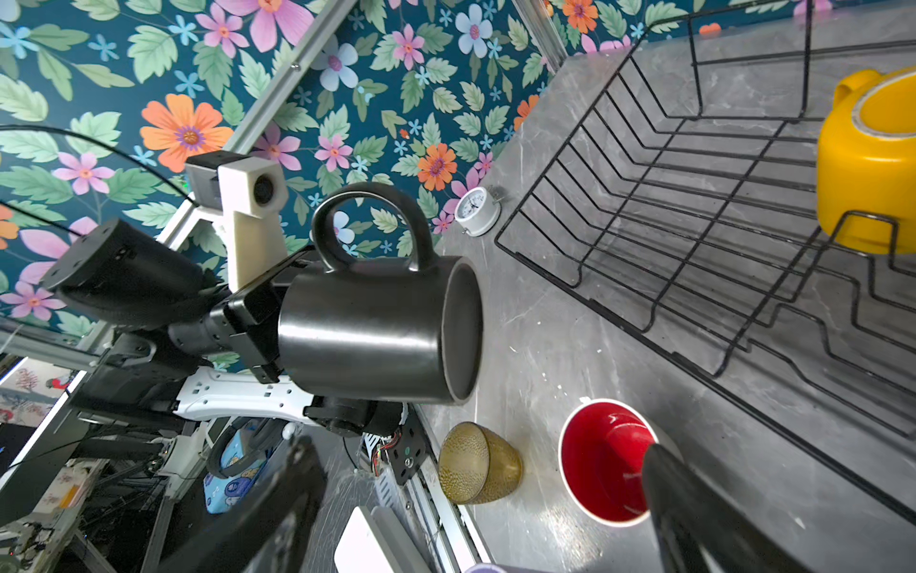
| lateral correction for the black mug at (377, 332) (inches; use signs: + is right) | -2 |
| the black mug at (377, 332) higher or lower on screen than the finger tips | higher |
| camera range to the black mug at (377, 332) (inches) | 6 |
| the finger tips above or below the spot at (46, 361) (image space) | below |
